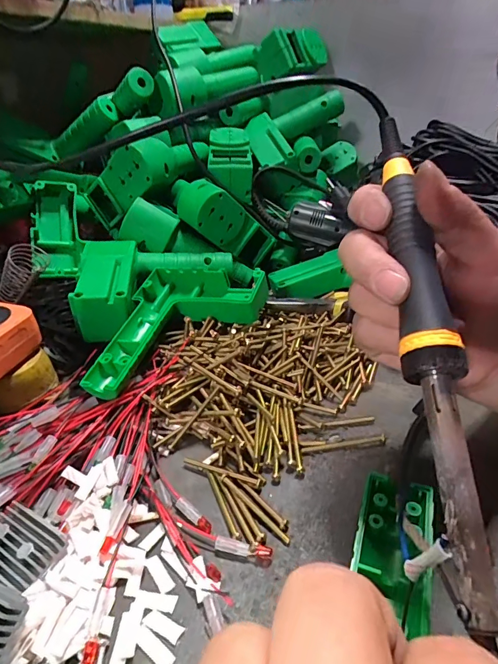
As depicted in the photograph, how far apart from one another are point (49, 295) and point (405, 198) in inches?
14.26

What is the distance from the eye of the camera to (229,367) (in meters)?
0.310

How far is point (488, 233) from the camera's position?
0.589 ft

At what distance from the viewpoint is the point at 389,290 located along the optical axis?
171 mm

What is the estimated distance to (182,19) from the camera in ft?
2.137

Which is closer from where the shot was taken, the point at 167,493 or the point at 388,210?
the point at 388,210

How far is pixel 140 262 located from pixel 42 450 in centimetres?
20.8

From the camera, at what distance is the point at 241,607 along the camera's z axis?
0.651 ft

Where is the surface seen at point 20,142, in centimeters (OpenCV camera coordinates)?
(-29.0, -24.0, 50.7)

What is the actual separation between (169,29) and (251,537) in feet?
2.394

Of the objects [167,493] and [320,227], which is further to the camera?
[320,227]

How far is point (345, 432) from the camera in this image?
28.6cm

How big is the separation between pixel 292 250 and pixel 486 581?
42.3 centimetres

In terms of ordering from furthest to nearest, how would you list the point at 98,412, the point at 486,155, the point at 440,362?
the point at 486,155 → the point at 98,412 → the point at 440,362

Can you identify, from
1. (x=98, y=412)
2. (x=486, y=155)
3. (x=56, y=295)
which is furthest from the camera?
(x=486, y=155)

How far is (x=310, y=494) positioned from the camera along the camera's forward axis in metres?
0.247

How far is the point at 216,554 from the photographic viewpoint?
22.1 centimetres

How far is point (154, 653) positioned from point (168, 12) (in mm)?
808

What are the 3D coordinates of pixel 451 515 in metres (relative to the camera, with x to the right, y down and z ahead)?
(0.071, 0.065, 0.141)

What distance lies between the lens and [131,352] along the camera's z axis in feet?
1.072

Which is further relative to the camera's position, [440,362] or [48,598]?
[48,598]

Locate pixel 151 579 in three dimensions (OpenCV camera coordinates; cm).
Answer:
(-5.1, 13.0, 21.0)

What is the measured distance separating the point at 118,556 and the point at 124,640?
40 mm
